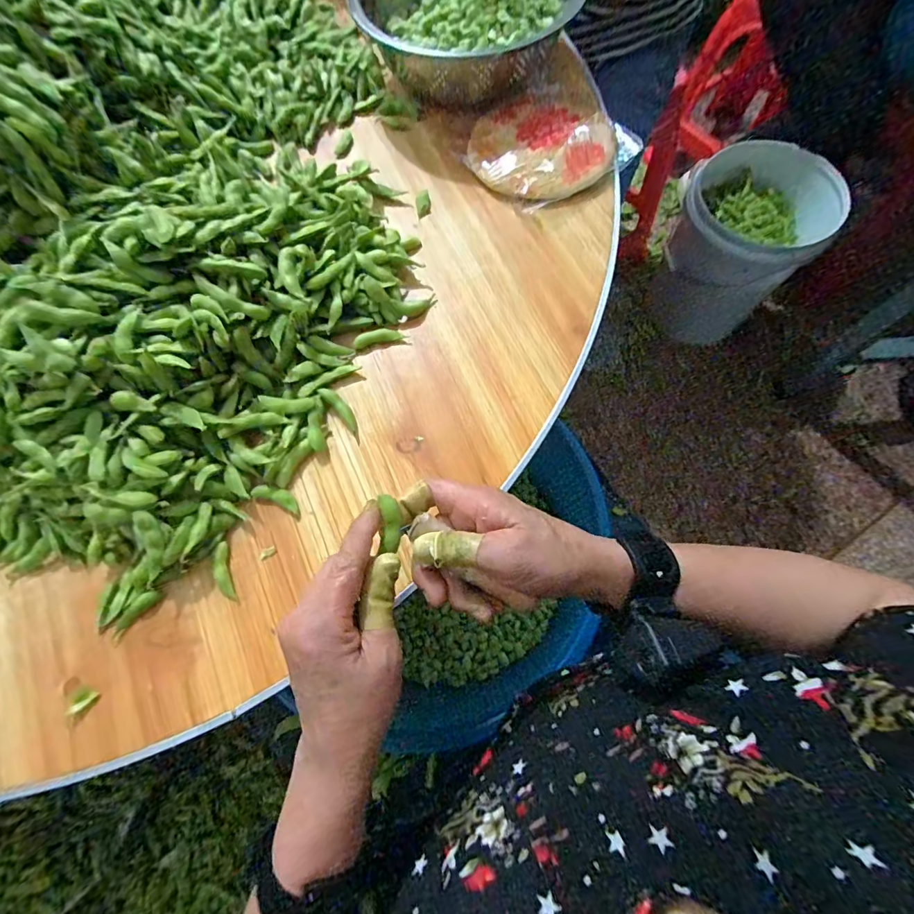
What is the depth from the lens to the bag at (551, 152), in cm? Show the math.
Edges: (475, 124), (630, 161)
Physical size across the line of sight ≈ 16.5 cm
Apparent size = √((630 - 475)² + (161 - 124)²) = 159 px
Focal length ≈ 440 px
Depth = focal length × physical size / apparent size = 440 × 16.5 / 159 = 45.7 cm
